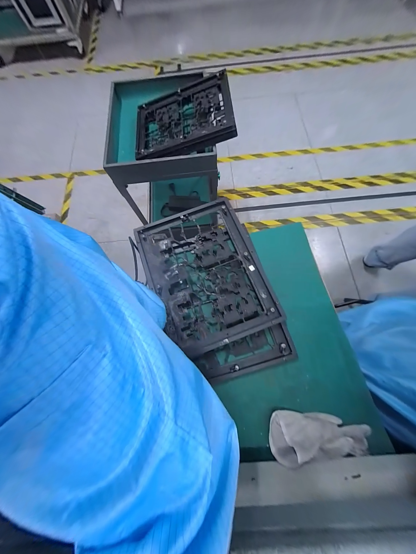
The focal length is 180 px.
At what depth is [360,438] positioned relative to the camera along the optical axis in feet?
1.101

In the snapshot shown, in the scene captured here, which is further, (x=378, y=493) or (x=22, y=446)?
(x=378, y=493)

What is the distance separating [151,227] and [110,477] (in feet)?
1.446

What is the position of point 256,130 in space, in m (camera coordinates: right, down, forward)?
(0.448, -1.348, 1.636)

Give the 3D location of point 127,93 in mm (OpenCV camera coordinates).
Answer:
(-321, -735, 710)

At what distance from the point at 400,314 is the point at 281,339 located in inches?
16.89

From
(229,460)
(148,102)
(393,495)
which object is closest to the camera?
(229,460)

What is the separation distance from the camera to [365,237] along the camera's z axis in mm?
1118

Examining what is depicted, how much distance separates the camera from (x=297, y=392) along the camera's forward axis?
1.221 ft

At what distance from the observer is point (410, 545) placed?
18.9 cm

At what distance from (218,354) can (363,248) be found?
1.206m

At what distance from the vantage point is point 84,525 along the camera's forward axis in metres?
0.103

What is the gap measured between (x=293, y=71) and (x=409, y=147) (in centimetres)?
137.0

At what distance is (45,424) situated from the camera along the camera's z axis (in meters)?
0.096

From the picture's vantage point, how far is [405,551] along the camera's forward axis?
186 millimetres

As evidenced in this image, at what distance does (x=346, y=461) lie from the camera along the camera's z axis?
0.321 m

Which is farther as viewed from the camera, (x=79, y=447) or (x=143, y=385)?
(x=143, y=385)

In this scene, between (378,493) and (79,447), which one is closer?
(79,447)

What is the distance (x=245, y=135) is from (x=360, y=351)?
1870 millimetres

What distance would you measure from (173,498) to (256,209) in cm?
132.0

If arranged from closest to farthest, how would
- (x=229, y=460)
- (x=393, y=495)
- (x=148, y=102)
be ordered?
(x=229, y=460) → (x=393, y=495) → (x=148, y=102)

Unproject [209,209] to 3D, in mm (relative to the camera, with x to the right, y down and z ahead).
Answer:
(3, -180, 472)

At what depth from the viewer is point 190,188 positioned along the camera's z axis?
43.18 inches
